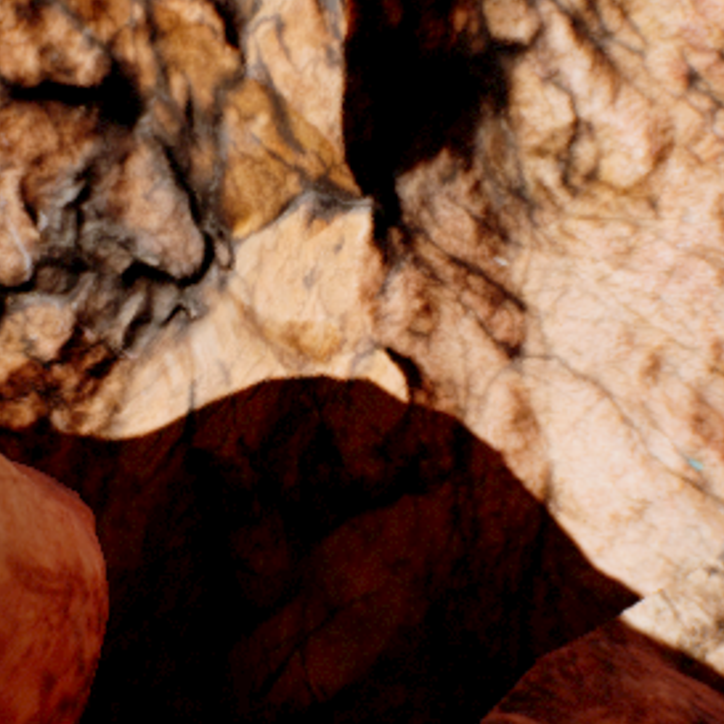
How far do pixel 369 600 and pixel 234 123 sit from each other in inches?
302

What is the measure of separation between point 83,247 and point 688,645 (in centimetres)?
1170

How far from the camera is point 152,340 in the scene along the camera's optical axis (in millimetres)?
15398

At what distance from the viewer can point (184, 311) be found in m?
15.2

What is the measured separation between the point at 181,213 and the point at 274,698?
8353 millimetres

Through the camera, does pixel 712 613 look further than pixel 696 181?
No

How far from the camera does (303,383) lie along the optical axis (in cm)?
1277

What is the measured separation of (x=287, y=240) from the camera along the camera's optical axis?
533 inches

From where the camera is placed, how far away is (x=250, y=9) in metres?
12.6

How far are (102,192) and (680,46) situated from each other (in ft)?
31.7

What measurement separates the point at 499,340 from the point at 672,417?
258 cm

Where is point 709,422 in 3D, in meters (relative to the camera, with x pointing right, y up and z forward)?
(4.26, -0.74, 11.19)

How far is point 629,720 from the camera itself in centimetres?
690

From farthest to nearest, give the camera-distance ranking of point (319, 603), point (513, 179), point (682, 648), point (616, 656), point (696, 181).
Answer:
point (513, 179)
point (696, 181)
point (319, 603)
point (682, 648)
point (616, 656)

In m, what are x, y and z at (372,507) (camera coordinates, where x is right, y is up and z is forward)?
(0.07, -1.88, 11.17)

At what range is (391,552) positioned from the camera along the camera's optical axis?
34.6ft

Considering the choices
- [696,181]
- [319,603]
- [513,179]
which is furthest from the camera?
[513,179]

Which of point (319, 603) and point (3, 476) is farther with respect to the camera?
point (319, 603)

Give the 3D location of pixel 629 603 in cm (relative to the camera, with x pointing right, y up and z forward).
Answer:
(293, -269, 998)

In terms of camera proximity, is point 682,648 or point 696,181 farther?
point 696,181

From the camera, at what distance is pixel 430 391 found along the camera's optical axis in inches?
454

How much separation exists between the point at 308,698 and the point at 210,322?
691cm

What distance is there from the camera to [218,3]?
12644mm
